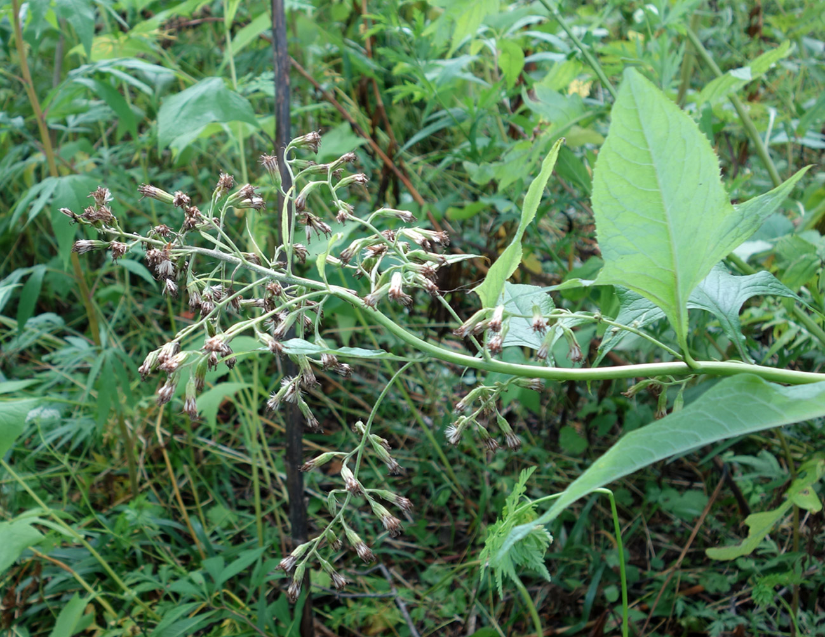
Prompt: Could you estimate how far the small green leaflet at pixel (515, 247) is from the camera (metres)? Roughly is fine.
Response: I'd estimate 0.20 metres.

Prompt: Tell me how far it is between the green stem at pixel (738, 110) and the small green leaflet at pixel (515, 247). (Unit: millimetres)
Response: Somewhere around 258 millimetres.

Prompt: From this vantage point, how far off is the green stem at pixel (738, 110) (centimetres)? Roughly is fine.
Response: It's about 40 centimetres away.

